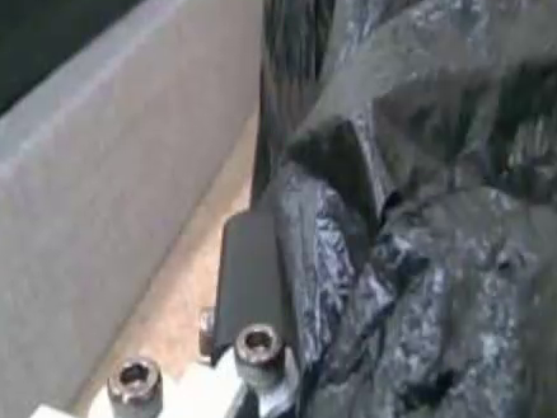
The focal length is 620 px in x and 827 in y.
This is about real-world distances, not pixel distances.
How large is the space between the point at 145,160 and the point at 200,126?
9.9 cm

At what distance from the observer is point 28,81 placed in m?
0.482

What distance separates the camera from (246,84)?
29.31 inches

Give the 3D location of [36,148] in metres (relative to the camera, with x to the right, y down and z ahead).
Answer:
(-0.183, -0.035, 0.459)

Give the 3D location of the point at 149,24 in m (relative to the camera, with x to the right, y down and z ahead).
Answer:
(-0.121, -0.129, 0.570)

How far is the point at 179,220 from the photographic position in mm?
640

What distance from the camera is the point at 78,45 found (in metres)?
0.519

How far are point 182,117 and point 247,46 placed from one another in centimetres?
15.2

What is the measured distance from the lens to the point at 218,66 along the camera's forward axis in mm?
687

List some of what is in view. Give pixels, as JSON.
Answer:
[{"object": "black bag", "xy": [534, 108]}]

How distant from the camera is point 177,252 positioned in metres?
0.628

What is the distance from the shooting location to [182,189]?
639 mm

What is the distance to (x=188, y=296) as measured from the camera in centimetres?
58.7
